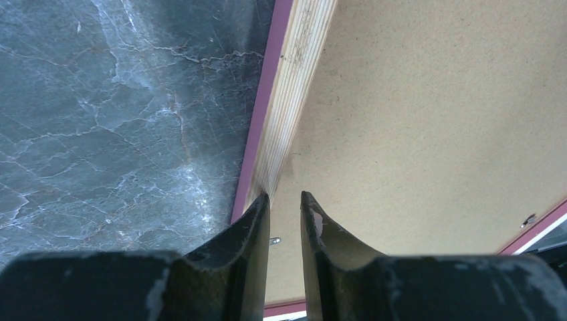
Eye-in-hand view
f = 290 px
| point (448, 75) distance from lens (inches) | 5.9 |
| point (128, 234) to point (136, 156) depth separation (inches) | 1.4 |
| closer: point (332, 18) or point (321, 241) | point (321, 241) |
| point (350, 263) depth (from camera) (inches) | 2.5 |
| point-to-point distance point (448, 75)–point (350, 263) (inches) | 5.1 |
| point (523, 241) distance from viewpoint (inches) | 13.4 |
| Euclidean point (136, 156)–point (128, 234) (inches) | 2.5 |
